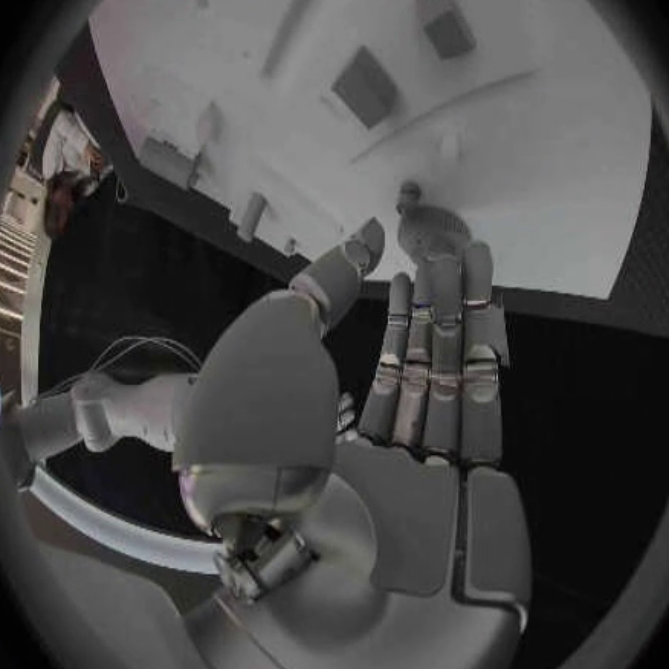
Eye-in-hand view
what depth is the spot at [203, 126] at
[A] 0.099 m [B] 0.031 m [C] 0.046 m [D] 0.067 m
[A] 0.099 m
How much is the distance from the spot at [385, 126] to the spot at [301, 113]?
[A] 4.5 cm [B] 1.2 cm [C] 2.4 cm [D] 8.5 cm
[A] 4.5 cm
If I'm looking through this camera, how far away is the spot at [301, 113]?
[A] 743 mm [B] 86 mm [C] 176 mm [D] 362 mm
[B] 86 mm
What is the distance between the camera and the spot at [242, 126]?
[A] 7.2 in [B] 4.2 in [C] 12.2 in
[B] 4.2 in
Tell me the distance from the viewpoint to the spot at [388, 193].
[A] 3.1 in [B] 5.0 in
[B] 5.0 in
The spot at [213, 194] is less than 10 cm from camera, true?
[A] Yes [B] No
[B] No
